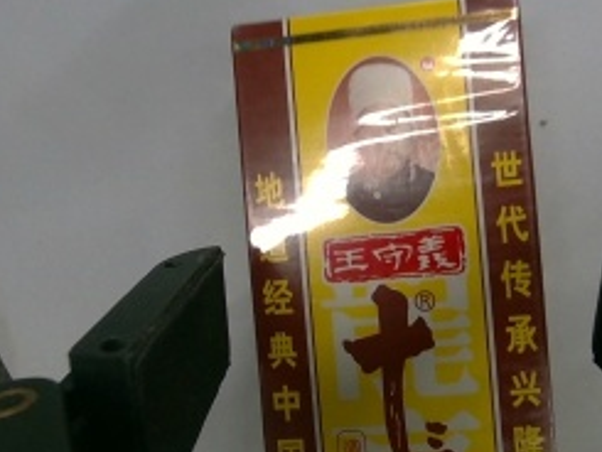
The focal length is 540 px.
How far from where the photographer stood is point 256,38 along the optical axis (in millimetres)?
111

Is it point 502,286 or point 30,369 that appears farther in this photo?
point 30,369

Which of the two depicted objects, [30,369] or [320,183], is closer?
[320,183]

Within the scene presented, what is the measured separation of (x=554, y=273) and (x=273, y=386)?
0.232 feet

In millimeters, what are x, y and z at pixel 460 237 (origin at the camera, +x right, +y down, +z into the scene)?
(31, 2, 101)

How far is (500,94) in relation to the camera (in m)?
0.10

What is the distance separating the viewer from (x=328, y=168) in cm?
10.6

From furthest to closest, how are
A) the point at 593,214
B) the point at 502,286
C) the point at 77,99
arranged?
the point at 77,99
the point at 593,214
the point at 502,286

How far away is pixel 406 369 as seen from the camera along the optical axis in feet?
0.34

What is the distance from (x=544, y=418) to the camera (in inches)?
3.82

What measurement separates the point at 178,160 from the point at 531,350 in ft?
0.31

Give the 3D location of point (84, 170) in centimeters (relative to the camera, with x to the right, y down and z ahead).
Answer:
(-5.5, -1.4, 14.5)

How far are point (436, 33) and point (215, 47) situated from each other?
0.06 m

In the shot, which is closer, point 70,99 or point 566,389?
point 566,389

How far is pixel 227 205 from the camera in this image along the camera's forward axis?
137 millimetres

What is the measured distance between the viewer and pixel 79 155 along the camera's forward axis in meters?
0.14

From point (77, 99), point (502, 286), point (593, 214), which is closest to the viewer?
point (502, 286)

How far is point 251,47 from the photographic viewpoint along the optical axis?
111 mm

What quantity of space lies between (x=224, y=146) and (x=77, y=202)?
42mm

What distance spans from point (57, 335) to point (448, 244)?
0.10 m

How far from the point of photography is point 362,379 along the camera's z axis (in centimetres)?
10.4

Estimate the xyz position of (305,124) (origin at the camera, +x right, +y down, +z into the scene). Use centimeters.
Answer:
(0.1, -2.0, 10.8)
